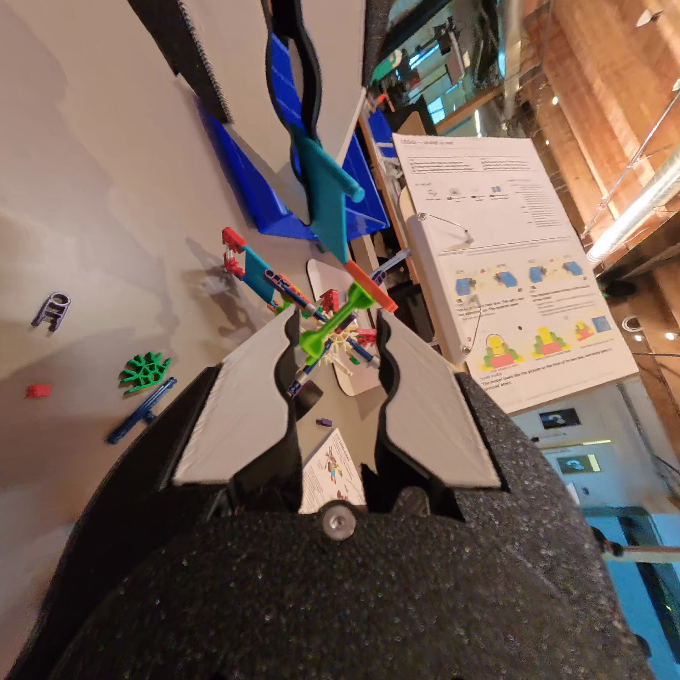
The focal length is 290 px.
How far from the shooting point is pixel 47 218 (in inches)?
7.23

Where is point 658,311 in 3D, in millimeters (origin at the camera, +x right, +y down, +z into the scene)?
(5111, -457, 4577)

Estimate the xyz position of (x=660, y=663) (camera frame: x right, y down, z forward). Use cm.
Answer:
(462.9, 466.5, 411.8)

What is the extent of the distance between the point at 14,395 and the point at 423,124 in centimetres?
241.1

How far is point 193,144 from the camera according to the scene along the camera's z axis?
0.32 metres

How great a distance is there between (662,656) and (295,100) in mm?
7773

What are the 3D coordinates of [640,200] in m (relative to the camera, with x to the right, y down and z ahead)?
(3.132, -1.454, 2.977)

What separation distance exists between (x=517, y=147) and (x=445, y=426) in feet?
2.06

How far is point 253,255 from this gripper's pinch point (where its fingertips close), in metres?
0.14

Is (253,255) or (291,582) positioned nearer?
(291,582)

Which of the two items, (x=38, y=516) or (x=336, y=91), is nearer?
(x=336, y=91)

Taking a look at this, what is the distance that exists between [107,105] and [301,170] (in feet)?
0.77

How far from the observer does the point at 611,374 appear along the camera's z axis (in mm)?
413

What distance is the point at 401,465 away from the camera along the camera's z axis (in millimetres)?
70

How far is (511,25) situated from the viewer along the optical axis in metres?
4.57

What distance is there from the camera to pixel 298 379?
0.22 metres

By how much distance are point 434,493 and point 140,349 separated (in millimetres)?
220

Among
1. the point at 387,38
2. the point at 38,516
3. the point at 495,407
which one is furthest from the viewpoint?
the point at 387,38

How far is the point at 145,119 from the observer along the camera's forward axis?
27.3cm

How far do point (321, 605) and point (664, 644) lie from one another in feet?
25.10

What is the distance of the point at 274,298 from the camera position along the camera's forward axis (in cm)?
35.6

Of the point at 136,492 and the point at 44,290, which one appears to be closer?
the point at 136,492

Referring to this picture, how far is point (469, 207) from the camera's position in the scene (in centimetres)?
43.7

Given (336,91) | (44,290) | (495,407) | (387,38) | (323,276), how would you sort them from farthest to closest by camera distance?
(387,38), (323,276), (44,290), (336,91), (495,407)

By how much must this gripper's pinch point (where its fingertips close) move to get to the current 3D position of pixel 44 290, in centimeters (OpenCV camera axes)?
(-17.8, -1.5, 1.9)

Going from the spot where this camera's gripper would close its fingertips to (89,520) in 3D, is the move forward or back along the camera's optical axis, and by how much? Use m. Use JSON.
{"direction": "back", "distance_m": 0.097}

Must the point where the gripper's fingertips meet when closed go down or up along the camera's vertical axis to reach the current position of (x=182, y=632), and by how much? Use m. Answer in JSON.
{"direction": "down", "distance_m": 0.055}
